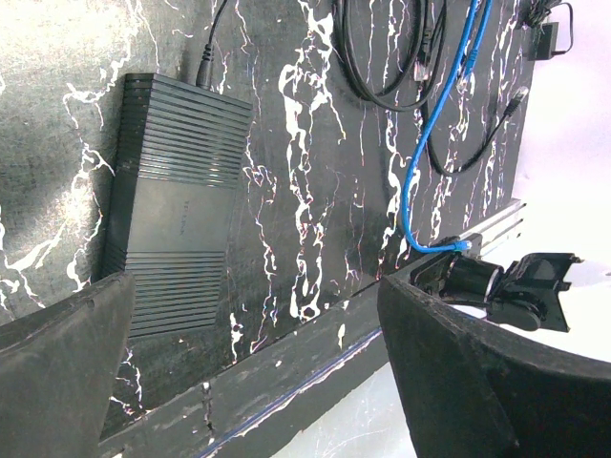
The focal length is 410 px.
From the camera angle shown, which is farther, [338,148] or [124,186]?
[338,148]

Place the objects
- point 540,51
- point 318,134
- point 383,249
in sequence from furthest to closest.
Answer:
point 540,51 > point 383,249 > point 318,134

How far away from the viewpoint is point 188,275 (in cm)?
23.1

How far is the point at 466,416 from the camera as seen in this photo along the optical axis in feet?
0.294

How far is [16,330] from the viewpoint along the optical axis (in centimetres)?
8.3

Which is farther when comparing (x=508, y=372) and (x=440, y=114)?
(x=440, y=114)

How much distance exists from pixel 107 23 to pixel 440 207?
435 mm

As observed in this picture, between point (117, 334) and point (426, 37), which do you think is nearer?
point (117, 334)

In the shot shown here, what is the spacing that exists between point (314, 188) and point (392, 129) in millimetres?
119

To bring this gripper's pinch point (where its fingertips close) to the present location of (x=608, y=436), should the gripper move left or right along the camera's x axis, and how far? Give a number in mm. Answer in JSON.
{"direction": "right", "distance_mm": 59}

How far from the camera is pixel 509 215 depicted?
0.747 m

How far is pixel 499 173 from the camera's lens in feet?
2.168

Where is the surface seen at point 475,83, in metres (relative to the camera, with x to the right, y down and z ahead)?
(0.203, -0.175, 0.521)

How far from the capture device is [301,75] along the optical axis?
0.981 feet

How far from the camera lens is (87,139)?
197mm

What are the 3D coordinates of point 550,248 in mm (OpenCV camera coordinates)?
(429, 35, 774)

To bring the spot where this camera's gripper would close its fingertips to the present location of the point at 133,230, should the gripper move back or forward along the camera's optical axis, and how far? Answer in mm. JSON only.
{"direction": "forward", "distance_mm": 52}

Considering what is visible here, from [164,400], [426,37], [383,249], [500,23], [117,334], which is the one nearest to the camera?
[117,334]

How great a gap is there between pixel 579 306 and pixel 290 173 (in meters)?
0.359

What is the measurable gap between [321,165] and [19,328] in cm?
27.5

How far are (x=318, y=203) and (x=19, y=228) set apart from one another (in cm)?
22.2

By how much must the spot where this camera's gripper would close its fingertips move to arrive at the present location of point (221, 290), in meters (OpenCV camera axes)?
(-0.042, 0.024, 0.140)

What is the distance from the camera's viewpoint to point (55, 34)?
175 mm

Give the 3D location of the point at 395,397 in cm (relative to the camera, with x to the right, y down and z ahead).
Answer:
(12.0, 22.8, 57.1)

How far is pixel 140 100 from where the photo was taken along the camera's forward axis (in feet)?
0.638

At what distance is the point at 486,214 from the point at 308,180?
42.8cm

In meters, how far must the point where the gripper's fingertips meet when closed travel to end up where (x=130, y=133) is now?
0.110
